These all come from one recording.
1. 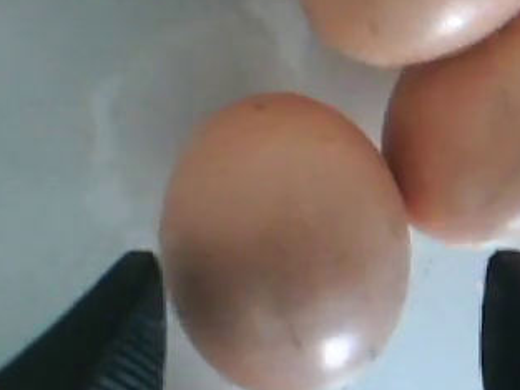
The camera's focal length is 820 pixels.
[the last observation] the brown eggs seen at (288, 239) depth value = 0.13 m
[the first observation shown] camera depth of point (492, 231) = 0.14 m
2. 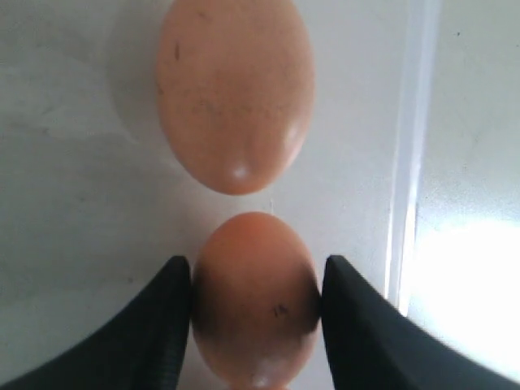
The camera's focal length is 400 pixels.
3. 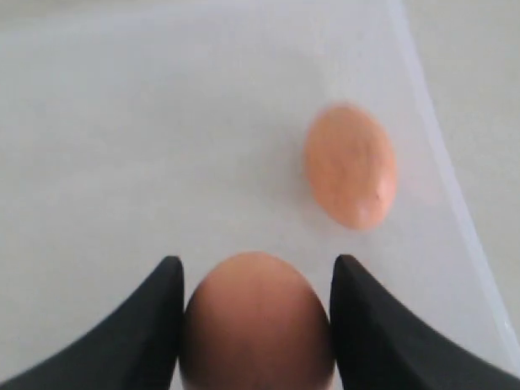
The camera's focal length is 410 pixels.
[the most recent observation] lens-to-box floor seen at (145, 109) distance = 0.24 m
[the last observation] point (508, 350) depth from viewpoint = 0.22 m
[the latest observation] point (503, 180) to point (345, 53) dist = 0.12 m
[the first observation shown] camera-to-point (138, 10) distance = 0.14 m
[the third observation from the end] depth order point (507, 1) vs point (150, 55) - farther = point (150, 55)
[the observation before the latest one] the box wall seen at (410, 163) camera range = 0.18 m
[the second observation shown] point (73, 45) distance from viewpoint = 0.10 m
